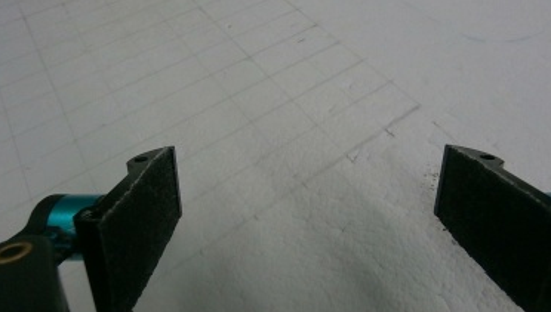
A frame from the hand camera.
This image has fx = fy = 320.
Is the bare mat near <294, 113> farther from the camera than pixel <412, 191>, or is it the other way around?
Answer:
bare mat near <294, 113>
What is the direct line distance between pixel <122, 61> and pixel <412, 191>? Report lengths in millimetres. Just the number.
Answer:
164
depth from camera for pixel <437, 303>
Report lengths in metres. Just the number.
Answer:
0.109
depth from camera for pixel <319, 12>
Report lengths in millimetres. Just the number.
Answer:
196
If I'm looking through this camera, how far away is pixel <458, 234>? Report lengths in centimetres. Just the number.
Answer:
9.1
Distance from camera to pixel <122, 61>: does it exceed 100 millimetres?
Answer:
yep
